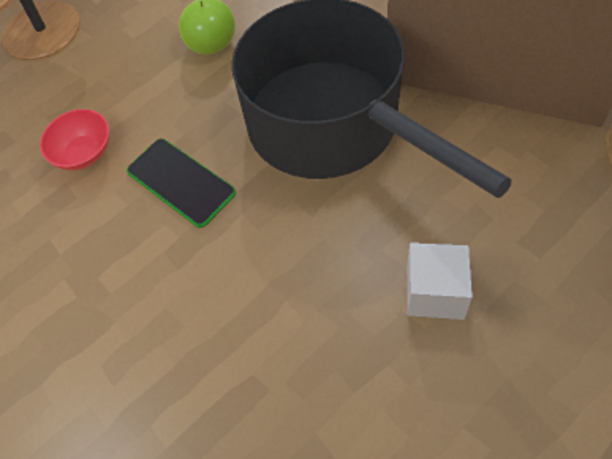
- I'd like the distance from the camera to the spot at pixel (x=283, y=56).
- Approx. 89.4 cm.
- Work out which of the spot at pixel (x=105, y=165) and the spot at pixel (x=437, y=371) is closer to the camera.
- The spot at pixel (x=437, y=371).
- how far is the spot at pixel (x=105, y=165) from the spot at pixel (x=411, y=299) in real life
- Approx. 43.2 cm.
